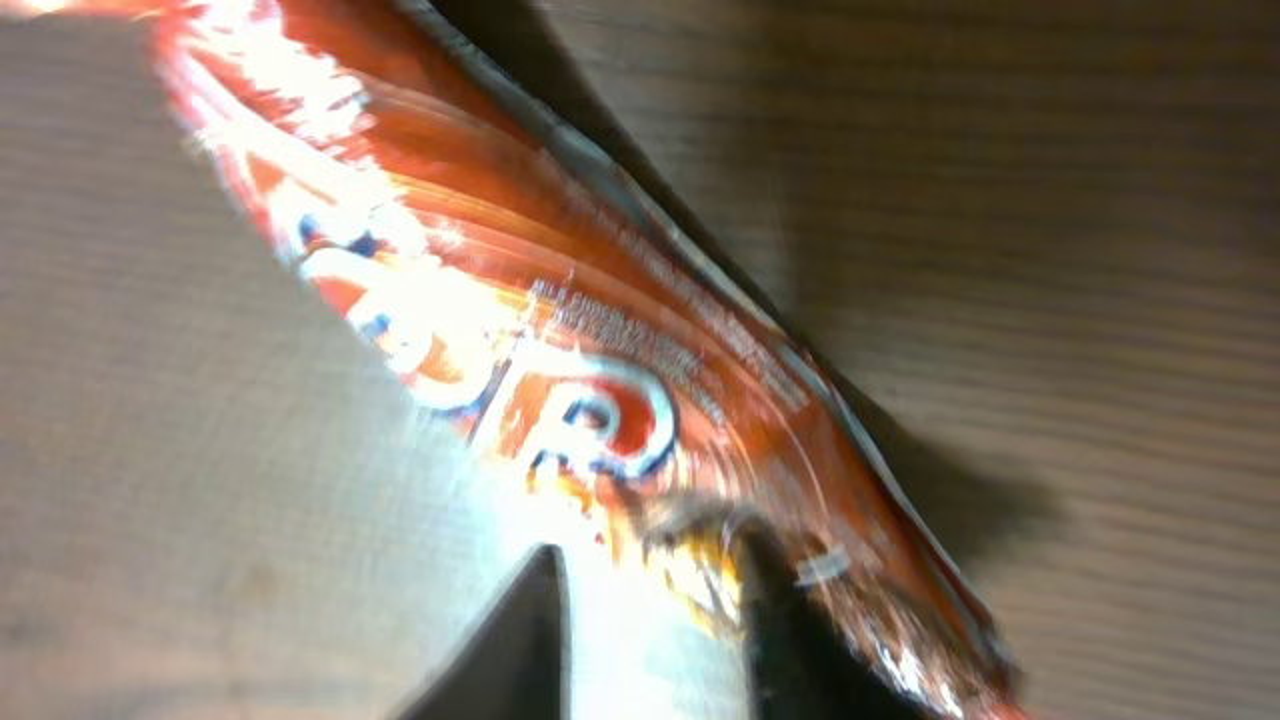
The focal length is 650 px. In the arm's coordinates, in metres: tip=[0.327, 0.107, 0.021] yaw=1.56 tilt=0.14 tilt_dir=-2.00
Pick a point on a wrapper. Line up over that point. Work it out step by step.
Wrapper: pixel (601, 381)
Where the gripper would land: (649, 509)
Error right in the image ≈ -0.008 m
Error up in the image ≈ 0.024 m
Image right, in the arm's axes = (cos(yaw), sin(yaw)) = (cos(1.56), sin(1.56)) = (0.011, 1.000)
Image up, in the arm's axes = (-sin(yaw), cos(yaw)) = (-1.000, 0.011)
Move = error right · image right + error up · image up = -0.008 · (0.011, 1.000) + 0.024 · (-1.000, 0.011) = (-0.024, -0.008) m
Goal = tip + move = (0.327, 0.107) + (-0.024, -0.008) = (0.303, 0.099) m
Distance to move = √((-0.024)² + (-0.008)²) = 0.025 m
Lined up before the move (within 0.02 m)? 0.025 ≥ 0.02, so no
